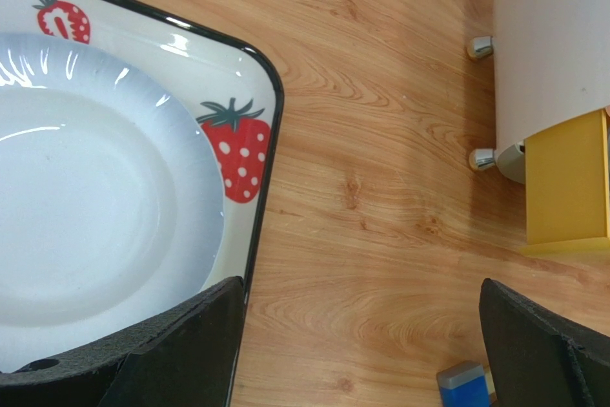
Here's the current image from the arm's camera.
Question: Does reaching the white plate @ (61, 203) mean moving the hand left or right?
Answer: Left.

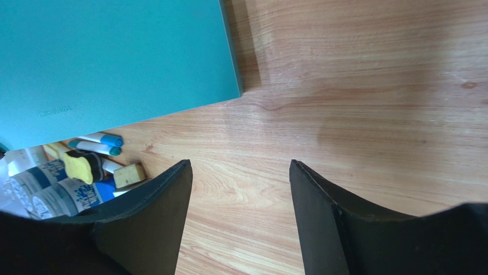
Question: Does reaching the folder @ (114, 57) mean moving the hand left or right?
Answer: Left.

